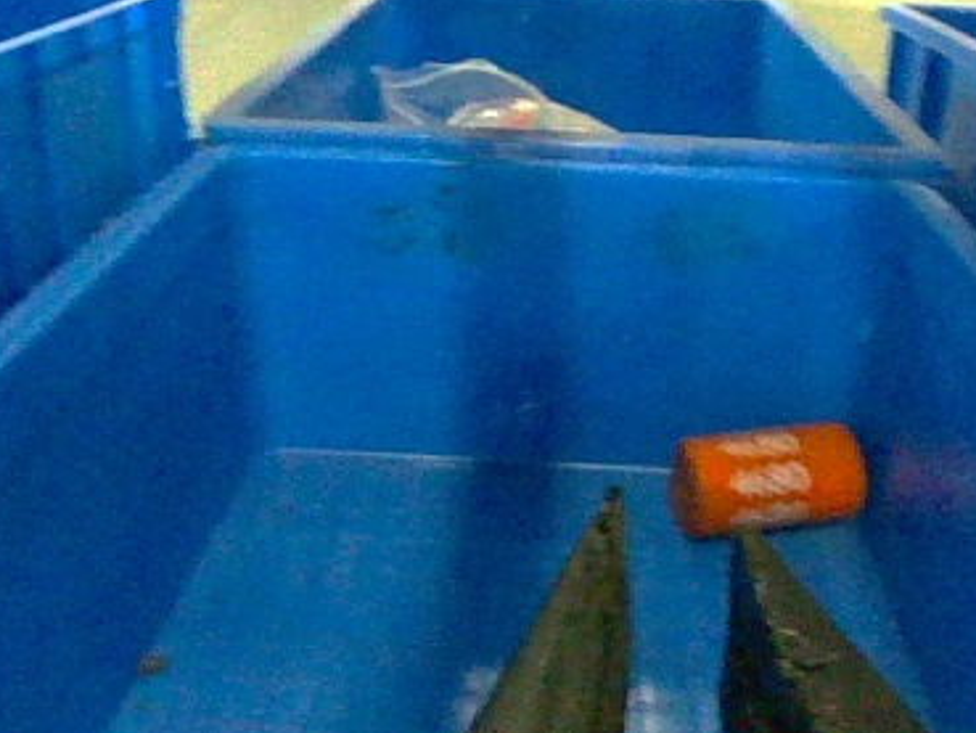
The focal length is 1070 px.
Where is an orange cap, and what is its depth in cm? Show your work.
Position in the image: (771, 480)
Opposite edges: (673, 491), (865, 468)
Span in the image = √((865 - 673)² + (491 - 468)²) = 193 px
Actual span ≈ 8.6 cm
Depth = focal length × actual span / span in the image = 1070 × 8.6 / 193 = 47.7 cm
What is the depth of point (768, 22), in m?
0.89
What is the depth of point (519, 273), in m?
0.49
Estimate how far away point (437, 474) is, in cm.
51.6
